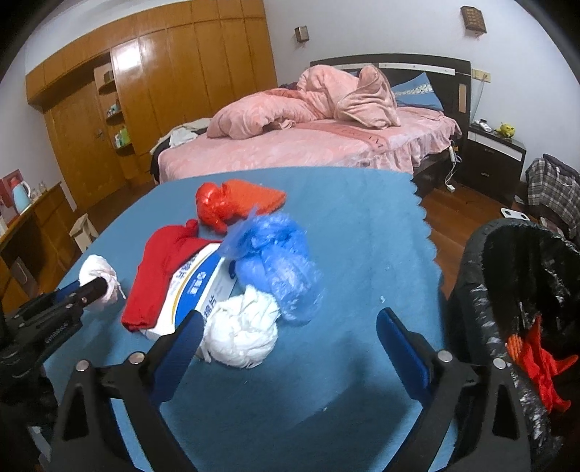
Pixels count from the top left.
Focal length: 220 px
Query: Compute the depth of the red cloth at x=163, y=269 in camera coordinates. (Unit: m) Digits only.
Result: 0.173
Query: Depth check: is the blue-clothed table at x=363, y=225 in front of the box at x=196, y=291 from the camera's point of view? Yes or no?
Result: no
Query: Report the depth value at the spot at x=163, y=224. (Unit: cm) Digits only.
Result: 32.8
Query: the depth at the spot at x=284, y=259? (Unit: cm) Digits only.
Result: 17.0
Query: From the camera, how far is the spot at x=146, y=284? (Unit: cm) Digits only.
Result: 16.2
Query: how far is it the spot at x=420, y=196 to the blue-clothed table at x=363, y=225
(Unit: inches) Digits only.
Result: 45.2
